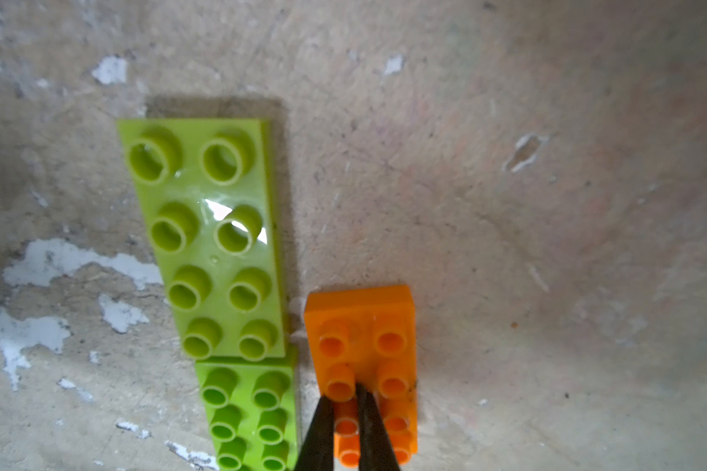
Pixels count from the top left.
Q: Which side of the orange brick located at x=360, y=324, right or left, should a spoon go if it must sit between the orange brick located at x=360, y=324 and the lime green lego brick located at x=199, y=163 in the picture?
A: left
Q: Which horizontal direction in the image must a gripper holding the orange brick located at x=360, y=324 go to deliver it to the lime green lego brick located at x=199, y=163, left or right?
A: left
